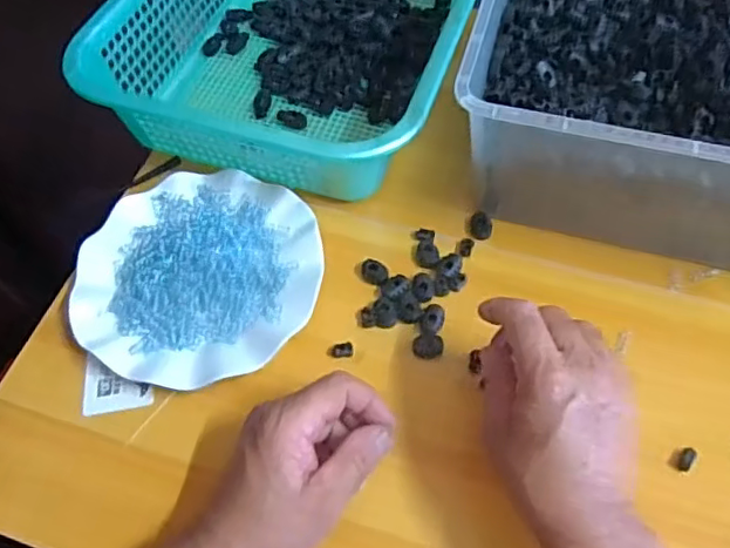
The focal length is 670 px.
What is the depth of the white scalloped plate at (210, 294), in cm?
51.2
